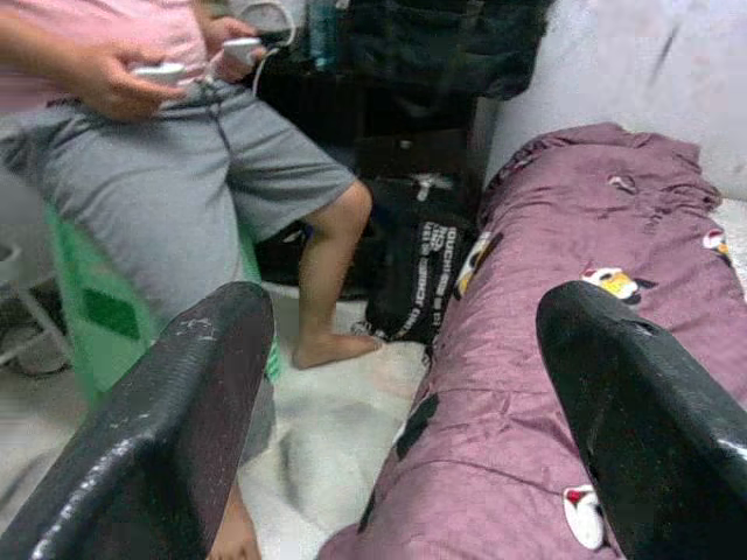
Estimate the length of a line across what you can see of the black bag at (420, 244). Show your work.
Real size ≈ 44.0 cm
Edges: (419, 341), (422, 175)
Size in pixels = √((422 - 419)² + (341 - 175)²) = 166 px
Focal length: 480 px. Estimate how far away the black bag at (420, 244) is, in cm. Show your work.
Distance = focal length · real size / size in pixels = 480 · 44.0 / 166 = 127.2 cm
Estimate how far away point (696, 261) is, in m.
0.872
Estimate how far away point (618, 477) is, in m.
0.074
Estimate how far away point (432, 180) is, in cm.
117.9
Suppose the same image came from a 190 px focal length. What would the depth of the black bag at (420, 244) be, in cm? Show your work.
Distance = focal length · real size / size in pixels = 190 · 44.0 / 166 = 50.4 cm
